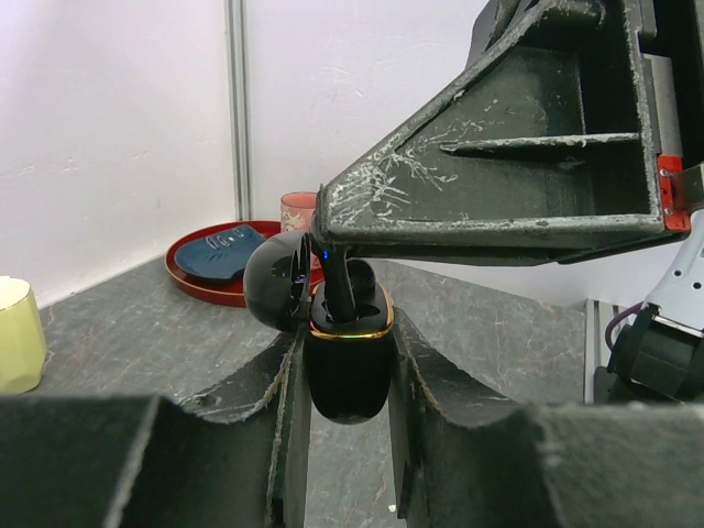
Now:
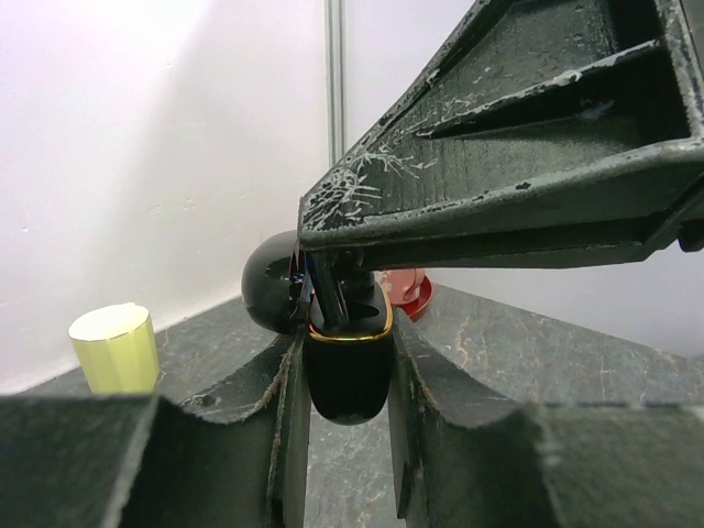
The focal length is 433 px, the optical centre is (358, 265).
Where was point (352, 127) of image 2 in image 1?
[255, 88]
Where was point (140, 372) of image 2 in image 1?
[23, 353]
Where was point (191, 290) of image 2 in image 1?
[79, 262]
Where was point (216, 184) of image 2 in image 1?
[102, 142]
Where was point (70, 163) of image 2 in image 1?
out of view
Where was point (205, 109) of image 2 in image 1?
[84, 54]
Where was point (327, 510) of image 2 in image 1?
hidden
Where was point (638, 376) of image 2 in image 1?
[525, 325]
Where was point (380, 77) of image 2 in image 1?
[284, 35]
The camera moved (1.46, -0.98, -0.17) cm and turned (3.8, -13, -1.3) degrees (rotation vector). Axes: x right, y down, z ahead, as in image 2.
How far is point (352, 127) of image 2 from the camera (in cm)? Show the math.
Match in image 1: (255, 88)
Lens distortion: small
With the camera's turn undone = (255, 88) rotated by (-3.8, 13, 1.3) degrees = (360, 124)
Shift in x = 360 - 352 = 8 px, too small to triangulate
Depth by eye ~ 91.4 cm
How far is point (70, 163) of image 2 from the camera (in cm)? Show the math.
Match in image 1: out of view, so can't triangulate
Depth by eye ~ 57.2 cm
